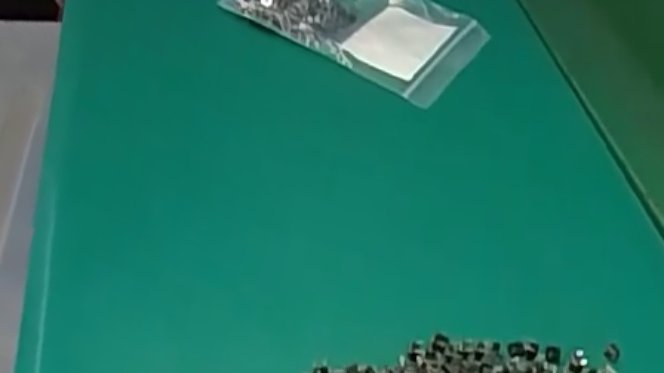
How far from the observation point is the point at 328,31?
1.737 feet

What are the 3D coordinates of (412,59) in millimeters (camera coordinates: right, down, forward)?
(49, -76, 507)

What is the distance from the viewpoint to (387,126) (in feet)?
1.807

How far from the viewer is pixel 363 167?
61.9 cm

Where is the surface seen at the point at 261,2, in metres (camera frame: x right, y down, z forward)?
(-0.044, -0.117, 0.533)

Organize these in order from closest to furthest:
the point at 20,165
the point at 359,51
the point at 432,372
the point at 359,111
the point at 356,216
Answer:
the point at 432,372, the point at 359,51, the point at 359,111, the point at 356,216, the point at 20,165

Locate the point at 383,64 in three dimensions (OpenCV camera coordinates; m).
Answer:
(0.031, -0.073, 0.502)

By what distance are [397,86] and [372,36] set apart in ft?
0.142

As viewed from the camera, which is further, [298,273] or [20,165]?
[20,165]

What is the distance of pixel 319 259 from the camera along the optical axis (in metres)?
0.725

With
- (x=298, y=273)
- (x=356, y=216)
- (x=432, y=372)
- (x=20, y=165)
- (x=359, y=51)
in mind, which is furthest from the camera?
(x=20, y=165)

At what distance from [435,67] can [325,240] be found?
0.253 metres

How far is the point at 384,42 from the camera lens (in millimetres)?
513

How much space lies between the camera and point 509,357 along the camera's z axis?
0.358m

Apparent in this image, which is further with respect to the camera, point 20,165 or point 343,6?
point 20,165

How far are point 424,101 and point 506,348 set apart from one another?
175mm

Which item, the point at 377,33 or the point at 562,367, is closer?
the point at 562,367

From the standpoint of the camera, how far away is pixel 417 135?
537 mm

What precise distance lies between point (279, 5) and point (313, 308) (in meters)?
0.323

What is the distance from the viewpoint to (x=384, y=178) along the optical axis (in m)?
0.607

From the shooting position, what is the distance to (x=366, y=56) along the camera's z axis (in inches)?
20.02

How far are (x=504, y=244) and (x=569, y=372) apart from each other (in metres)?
0.262

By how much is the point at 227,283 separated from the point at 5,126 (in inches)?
14.75
